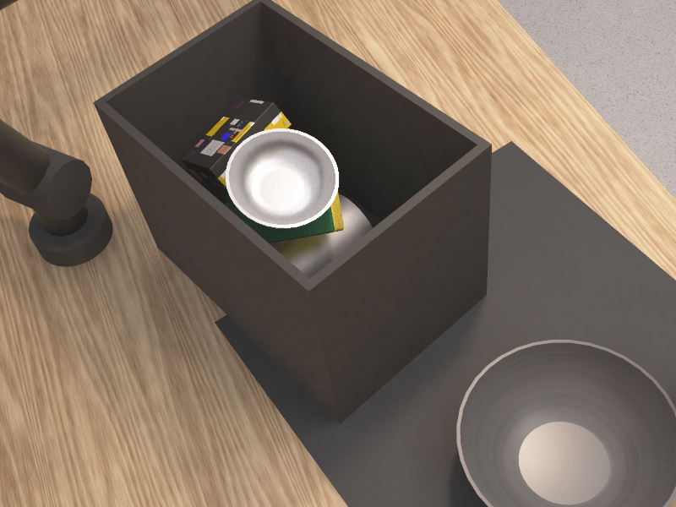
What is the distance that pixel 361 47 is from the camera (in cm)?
117.0

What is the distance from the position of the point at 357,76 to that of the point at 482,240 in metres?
0.19

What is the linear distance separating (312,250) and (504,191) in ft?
0.79

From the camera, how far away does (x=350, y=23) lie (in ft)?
3.94

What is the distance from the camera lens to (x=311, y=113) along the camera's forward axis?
0.96 m

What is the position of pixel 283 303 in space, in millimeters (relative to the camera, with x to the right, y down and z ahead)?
(-45, 41, 755)

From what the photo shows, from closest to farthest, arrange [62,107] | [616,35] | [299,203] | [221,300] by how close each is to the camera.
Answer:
1. [299,203]
2. [221,300]
3. [62,107]
4. [616,35]

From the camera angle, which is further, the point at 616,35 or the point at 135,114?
the point at 616,35

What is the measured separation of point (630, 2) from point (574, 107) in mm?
1610

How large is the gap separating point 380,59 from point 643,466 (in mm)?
600

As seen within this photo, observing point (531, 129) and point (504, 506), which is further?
point (531, 129)

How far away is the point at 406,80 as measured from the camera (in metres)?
1.12

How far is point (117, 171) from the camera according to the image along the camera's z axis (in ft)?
3.57

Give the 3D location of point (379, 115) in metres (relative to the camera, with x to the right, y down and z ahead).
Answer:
(0.039, -0.128, 0.848)

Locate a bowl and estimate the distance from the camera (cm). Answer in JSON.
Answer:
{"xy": [568, 430], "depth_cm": 82.4}

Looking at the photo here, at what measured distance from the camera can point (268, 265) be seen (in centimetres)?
72.2

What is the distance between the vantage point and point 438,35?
3.829 ft

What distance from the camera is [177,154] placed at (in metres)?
0.93
